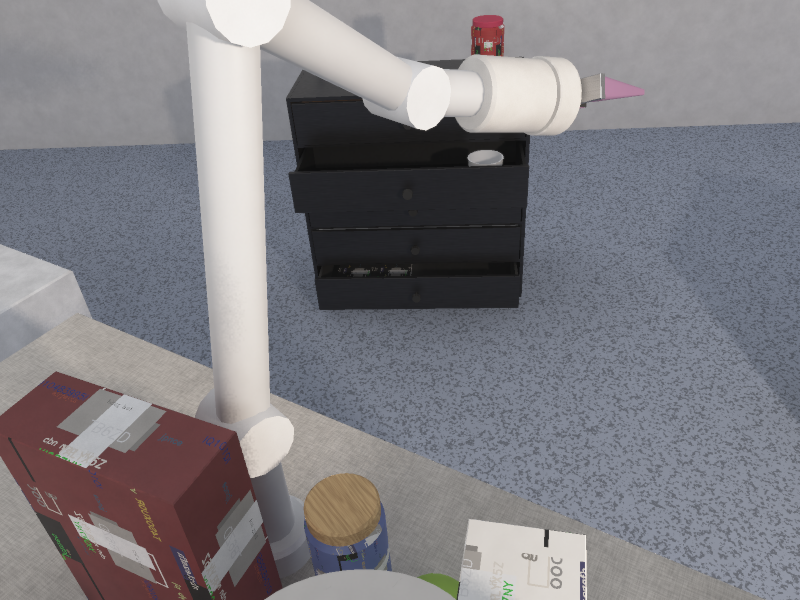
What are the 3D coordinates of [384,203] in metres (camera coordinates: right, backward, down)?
(-0.040, -1.737, -0.250)

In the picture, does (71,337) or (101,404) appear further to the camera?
(71,337)

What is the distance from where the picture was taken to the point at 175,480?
39.1cm

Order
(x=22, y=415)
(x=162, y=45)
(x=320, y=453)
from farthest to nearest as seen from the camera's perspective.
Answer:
(x=162, y=45), (x=320, y=453), (x=22, y=415)

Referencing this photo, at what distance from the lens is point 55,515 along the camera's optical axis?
0.472 meters

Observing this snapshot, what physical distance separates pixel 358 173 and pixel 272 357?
589mm

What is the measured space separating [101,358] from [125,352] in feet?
0.096

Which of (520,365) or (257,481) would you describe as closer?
(257,481)

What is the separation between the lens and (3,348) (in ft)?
4.796

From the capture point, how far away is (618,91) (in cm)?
64.0

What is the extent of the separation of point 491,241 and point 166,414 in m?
1.589

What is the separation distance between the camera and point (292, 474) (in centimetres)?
67.9

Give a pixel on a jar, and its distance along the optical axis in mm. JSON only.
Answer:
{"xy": [346, 525], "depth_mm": 471}

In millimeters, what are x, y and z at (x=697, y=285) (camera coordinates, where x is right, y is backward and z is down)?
(913, -2062, -45)

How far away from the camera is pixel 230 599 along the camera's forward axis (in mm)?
455

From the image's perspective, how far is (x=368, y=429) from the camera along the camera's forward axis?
5.458 feet

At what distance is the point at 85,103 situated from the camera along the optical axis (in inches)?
124.73

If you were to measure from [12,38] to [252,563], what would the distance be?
10.854 ft
